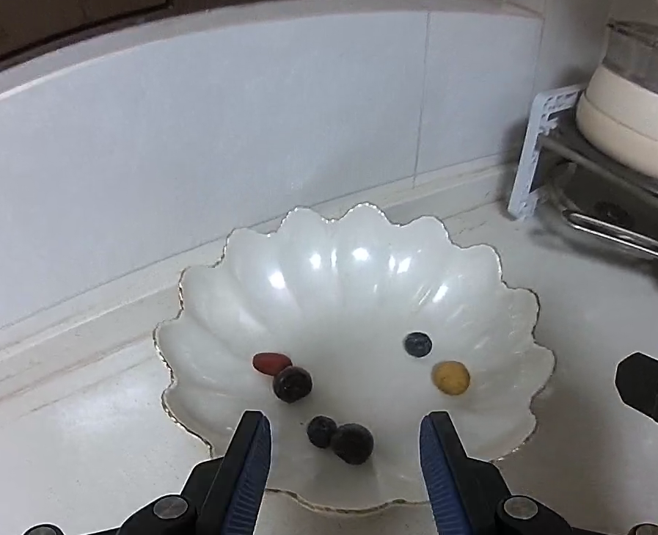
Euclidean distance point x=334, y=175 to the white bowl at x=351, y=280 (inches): 4
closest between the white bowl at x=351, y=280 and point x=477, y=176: white bowl at x=351, y=280
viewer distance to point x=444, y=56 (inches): 16
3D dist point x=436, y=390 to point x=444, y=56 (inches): 13
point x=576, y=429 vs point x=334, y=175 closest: point x=576, y=429
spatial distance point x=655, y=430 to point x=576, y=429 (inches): 3
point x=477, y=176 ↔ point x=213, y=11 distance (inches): 14
